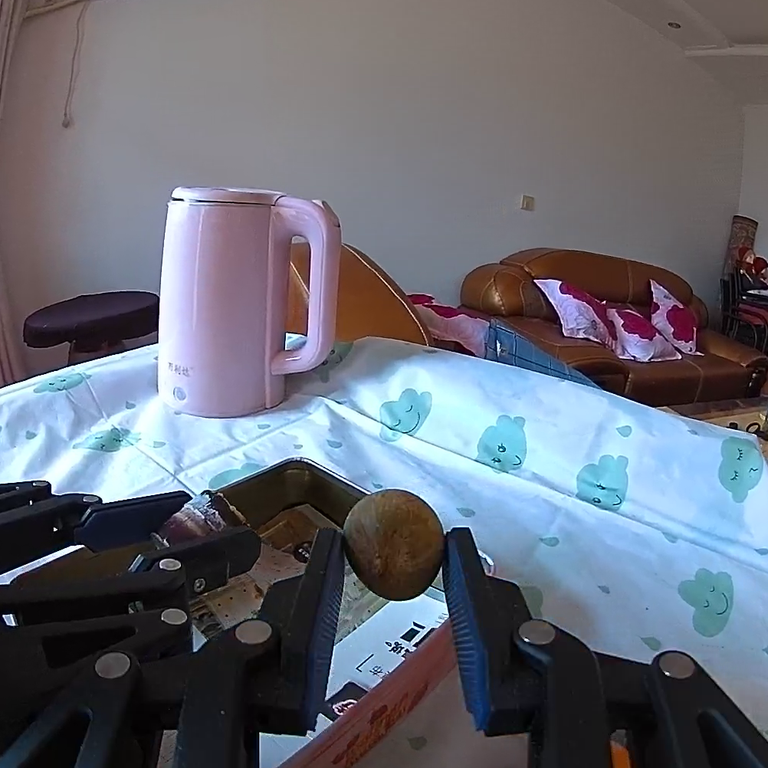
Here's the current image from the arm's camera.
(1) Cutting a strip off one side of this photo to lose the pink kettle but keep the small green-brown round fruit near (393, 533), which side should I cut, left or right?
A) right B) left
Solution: B
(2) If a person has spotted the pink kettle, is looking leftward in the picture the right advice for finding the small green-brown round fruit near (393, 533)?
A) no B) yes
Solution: A
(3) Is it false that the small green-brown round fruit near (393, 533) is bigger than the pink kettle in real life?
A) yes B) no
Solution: A
